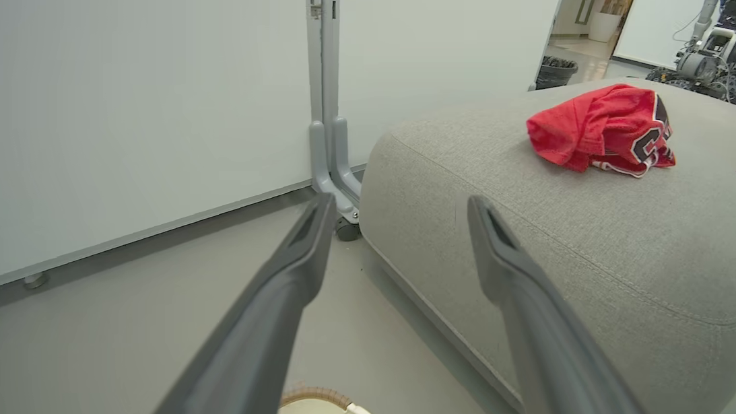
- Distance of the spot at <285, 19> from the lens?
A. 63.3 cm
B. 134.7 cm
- A.
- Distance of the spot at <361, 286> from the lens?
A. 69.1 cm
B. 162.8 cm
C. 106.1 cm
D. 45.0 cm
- A.
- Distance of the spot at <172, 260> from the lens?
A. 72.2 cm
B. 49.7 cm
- A.
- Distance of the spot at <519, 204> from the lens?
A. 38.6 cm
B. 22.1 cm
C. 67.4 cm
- A.
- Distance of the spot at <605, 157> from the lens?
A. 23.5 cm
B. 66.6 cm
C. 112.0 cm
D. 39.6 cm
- D.
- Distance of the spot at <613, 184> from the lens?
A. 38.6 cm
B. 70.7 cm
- A.
